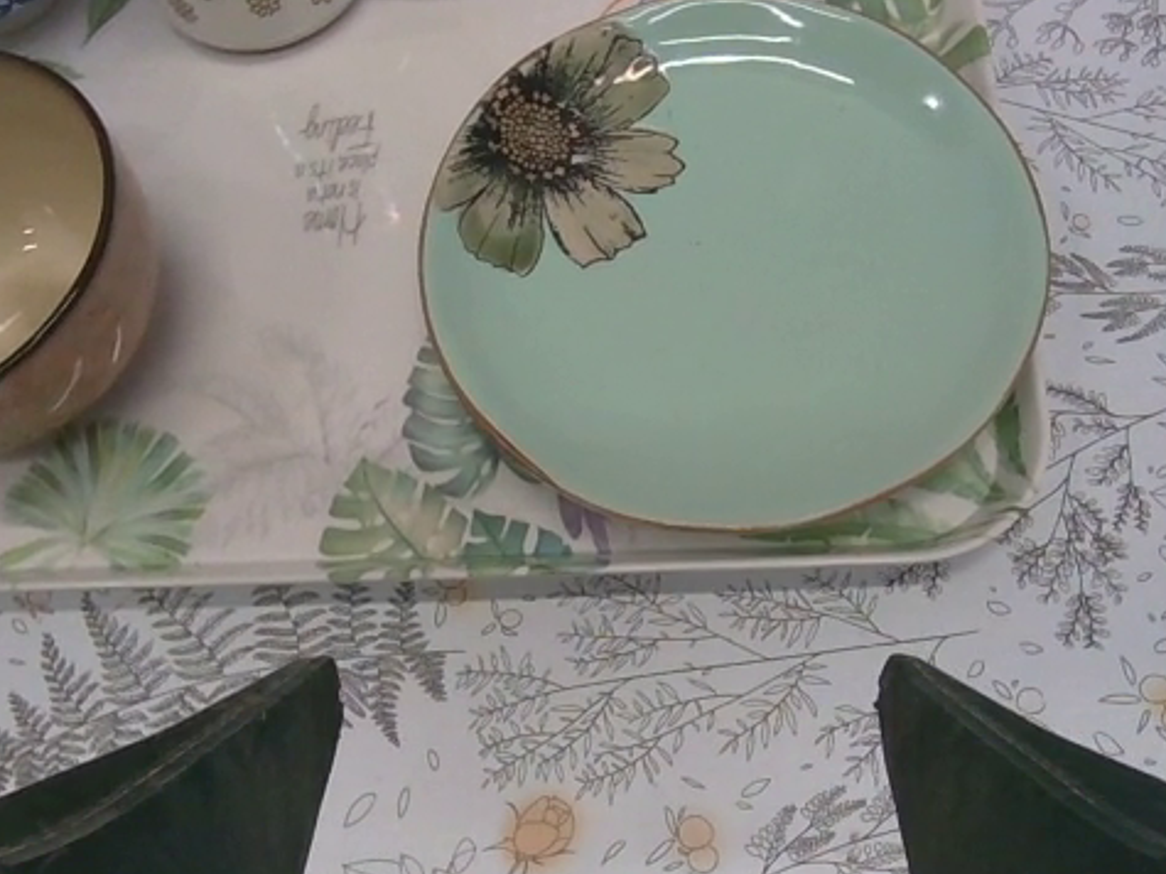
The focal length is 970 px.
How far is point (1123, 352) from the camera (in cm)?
31.6
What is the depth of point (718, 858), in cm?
27.8
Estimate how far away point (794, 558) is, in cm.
28.6
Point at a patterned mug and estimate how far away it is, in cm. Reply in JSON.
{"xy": [239, 6], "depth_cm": 34.7}
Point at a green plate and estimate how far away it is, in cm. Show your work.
Position in the image: (737, 251)
Edges: (420, 261), (1046, 261)
Apparent size = 1046 − 420 = 626 px
True size ≈ 19.7 cm
Depth = focal length × true size / apparent size = 970 × 19.7 / 626 = 30.5 cm
